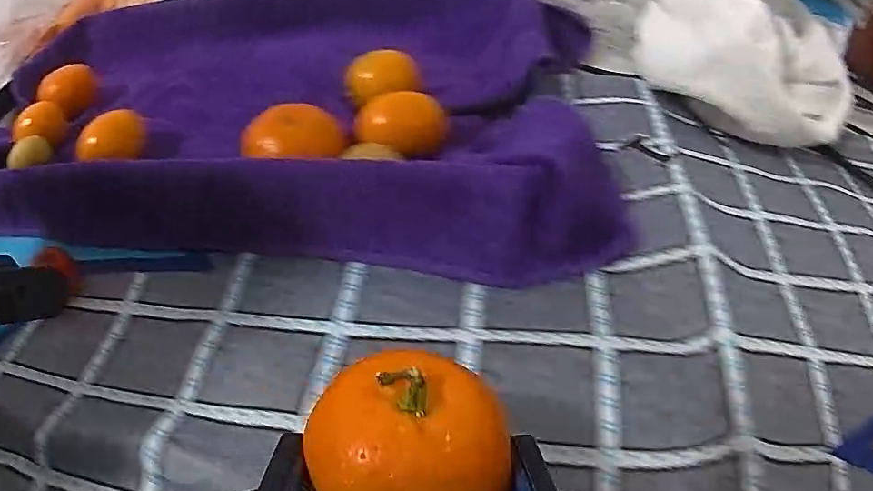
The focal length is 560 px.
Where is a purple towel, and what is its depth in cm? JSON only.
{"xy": [520, 203], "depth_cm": 17.7}
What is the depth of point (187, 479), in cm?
14.6
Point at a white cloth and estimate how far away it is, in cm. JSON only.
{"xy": [731, 35], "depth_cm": 21.7}
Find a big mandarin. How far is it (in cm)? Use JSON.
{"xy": [408, 449], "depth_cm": 9.7}
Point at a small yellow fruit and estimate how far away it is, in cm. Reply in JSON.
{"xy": [34, 149], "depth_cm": 24.1}
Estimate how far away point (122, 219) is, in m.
0.204
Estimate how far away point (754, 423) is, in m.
0.141
